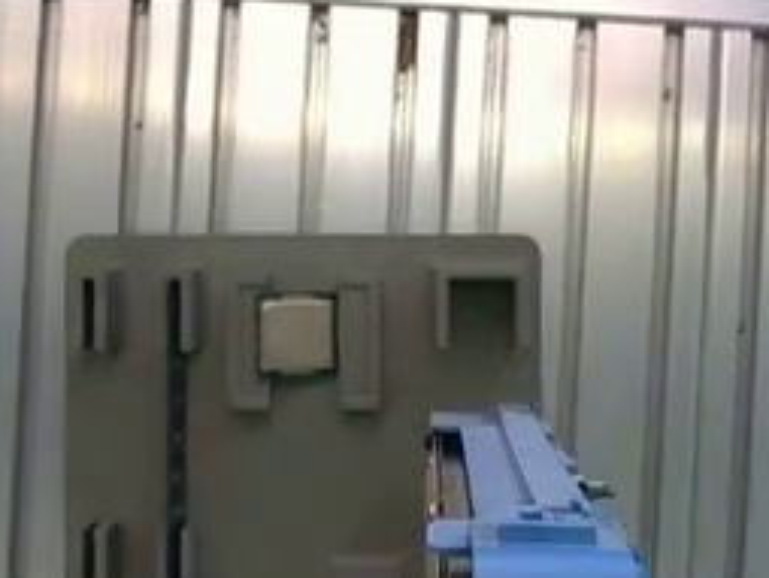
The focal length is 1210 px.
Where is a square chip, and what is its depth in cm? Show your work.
Position in the image: (295, 334)
Endpoints: (296, 295), (296, 376)
Apparent span = 376 - 295 = 81 px
Physical span ≈ 3.5 cm
Distance from the camera = focal length · physical span / apparent span = 1210 · 3.5 / 81 = 52.3 cm
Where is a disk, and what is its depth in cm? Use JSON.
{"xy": [537, 549], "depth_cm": 13.4}
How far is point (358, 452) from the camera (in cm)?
52.6
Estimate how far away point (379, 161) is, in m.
0.538
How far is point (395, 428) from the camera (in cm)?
52.7
